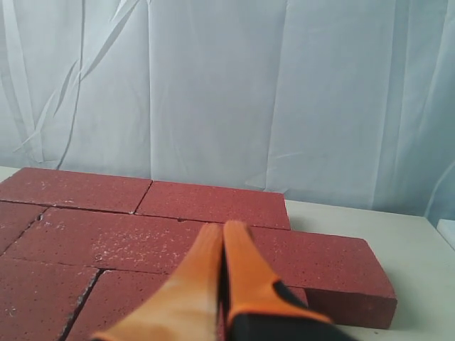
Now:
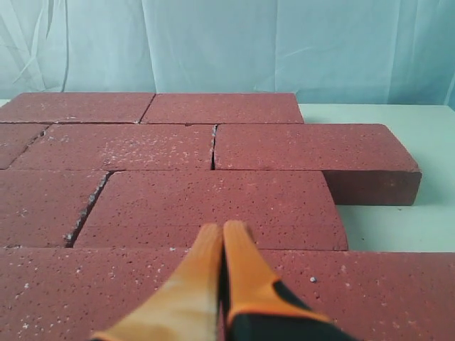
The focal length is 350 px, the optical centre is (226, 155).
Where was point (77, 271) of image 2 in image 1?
out of view
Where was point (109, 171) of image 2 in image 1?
[99, 269]
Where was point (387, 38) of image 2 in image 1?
[370, 150]
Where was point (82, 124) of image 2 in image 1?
[78, 210]
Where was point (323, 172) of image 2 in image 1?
[305, 290]
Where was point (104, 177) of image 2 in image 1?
[94, 275]
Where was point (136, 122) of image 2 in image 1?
[131, 213]
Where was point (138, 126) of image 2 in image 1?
[133, 217]
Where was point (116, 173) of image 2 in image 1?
[106, 272]
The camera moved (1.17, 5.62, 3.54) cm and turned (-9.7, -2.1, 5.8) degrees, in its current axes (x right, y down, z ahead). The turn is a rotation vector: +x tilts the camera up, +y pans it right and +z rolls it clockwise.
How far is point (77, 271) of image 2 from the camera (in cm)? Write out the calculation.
In image 1: out of view, so can't triangulate
Estimated depth: about 27.6 cm
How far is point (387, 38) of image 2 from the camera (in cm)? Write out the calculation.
In image 1: (370, 150)
Lens distortion: small
Without the rotation = (370, 150) rotated by (9.7, 2.1, -5.8) degrees = (384, 74)
Shift in y = 74 - 38 = 36 px
Pixels from centre = 74 - 155 = -81 px
Depth = (focal length * move down - pixels from centre * move ahead) / shift = (350 * 5.62 - (-81) * 3.54) / 36 = (1967 - (-286.74)) / 36 = 2253.74 / 36 = 62.6 cm
